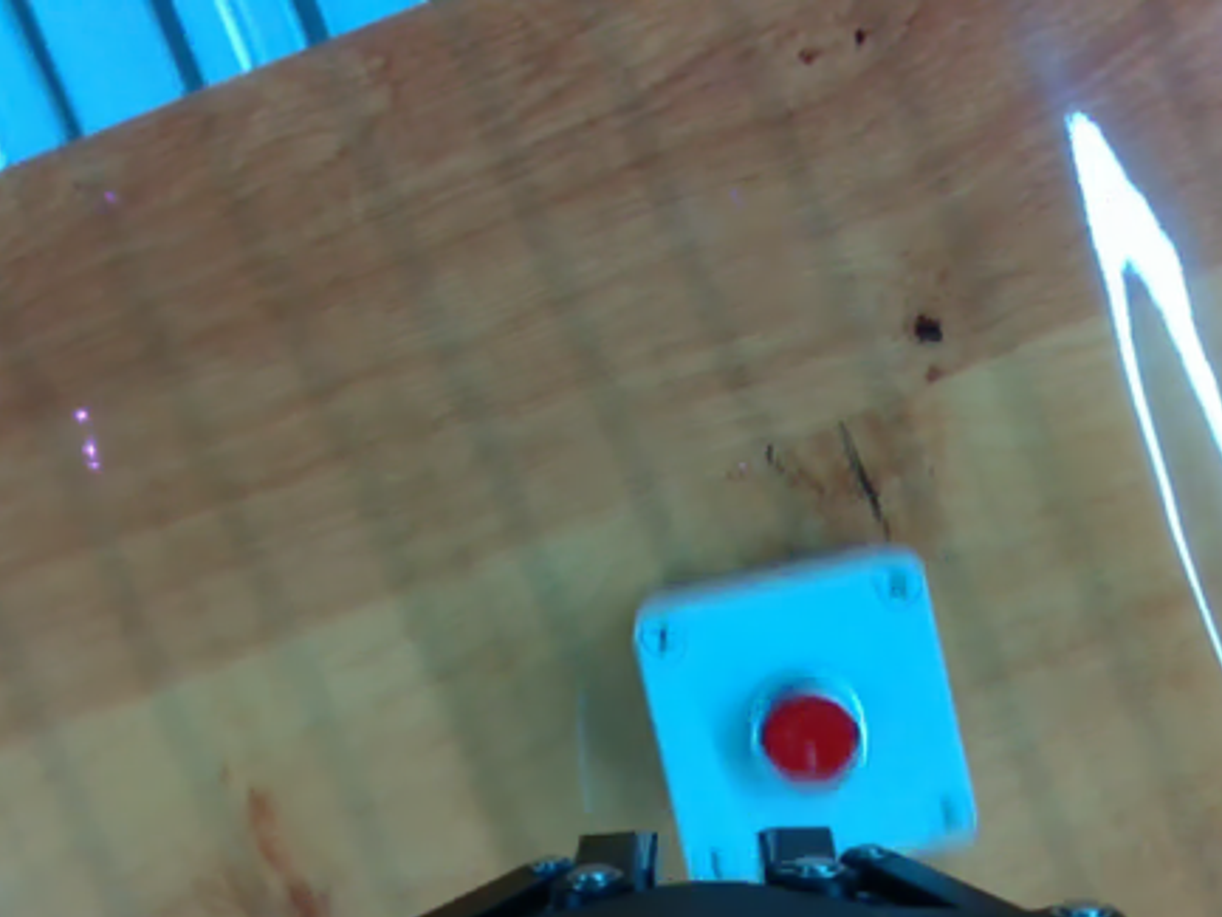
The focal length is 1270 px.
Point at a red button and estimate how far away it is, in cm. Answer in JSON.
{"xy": [811, 729], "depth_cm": 30.6}
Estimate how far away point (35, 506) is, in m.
0.39
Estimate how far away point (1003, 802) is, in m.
0.41
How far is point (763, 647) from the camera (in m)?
0.32
